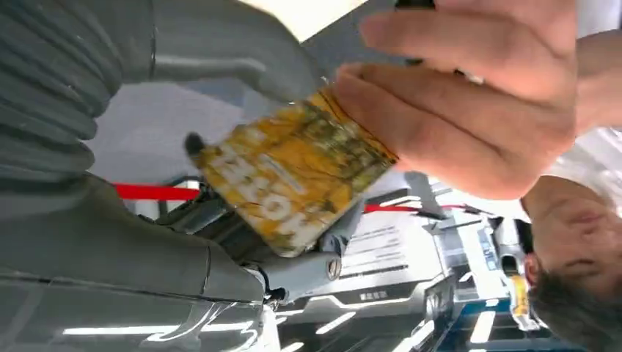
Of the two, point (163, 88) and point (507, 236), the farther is point (163, 88).
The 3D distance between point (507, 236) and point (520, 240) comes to 5 cm.
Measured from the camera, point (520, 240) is 142 cm away.
